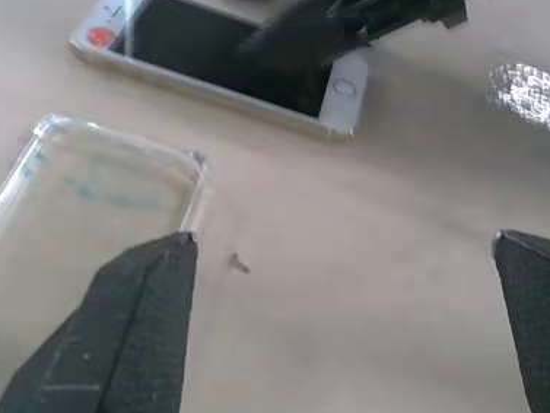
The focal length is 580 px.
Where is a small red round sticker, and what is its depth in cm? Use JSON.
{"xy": [101, 37], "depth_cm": 21.6}
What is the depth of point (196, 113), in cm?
20.8
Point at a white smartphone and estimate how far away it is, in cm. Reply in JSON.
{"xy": [143, 29], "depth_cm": 22.4}
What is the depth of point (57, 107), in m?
0.19
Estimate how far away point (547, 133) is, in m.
0.25
